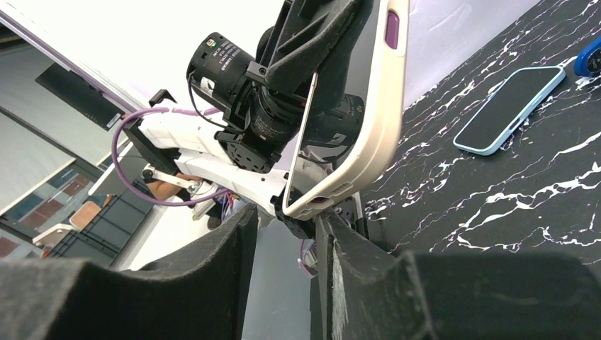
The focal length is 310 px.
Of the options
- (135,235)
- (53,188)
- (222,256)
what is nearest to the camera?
(222,256)

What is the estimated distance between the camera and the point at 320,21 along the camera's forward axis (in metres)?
0.174

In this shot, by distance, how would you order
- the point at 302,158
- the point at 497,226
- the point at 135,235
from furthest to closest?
the point at 135,235, the point at 497,226, the point at 302,158

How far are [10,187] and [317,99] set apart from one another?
10.824 ft

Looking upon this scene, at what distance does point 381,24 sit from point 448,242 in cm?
34.1

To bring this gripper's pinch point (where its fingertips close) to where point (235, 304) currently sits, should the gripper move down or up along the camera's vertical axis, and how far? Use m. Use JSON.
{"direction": "down", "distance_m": 0.025}

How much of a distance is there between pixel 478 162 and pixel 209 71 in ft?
1.197

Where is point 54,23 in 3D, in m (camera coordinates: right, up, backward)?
(-0.527, 0.320, -0.651)

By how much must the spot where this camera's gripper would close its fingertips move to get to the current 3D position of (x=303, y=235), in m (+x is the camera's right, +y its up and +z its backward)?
(0.012, -0.082, -0.341)

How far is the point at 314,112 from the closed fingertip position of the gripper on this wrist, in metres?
0.050

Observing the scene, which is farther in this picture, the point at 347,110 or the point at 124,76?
the point at 124,76

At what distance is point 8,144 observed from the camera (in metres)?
2.545

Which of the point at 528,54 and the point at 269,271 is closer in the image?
the point at 528,54

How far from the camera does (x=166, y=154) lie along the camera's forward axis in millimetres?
513

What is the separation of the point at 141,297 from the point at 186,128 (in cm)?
40.3

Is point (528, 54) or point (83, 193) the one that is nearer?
point (528, 54)

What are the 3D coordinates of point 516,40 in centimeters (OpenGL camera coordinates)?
(37.5, 23.2, -52.9)

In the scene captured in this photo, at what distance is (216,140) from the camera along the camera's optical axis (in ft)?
1.224

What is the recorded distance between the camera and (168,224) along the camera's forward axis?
83.38 inches

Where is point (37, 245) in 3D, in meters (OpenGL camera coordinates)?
(-1.715, -0.470, -1.974)

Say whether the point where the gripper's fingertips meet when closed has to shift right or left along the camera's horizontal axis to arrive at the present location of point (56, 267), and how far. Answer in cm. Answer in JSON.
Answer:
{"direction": "left", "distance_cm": 1.9}

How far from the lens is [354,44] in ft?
0.476

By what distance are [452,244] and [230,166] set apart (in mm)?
339

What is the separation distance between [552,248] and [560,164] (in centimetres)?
10.2

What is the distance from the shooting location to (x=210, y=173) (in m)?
0.513

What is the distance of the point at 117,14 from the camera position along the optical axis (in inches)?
24.91

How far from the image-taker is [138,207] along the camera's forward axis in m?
2.477
